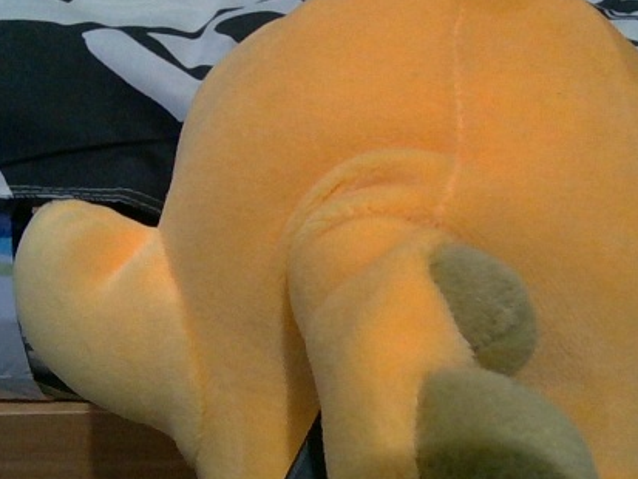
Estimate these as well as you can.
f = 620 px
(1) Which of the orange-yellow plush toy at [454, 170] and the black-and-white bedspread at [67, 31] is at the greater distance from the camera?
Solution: the black-and-white bedspread
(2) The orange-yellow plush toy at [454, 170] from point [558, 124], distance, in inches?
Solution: about 1 inch
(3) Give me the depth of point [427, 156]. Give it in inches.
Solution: about 4 inches
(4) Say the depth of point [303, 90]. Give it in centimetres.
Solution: about 11 centimetres
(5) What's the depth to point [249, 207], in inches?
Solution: about 4 inches
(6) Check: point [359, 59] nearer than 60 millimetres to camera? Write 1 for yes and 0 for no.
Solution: 0
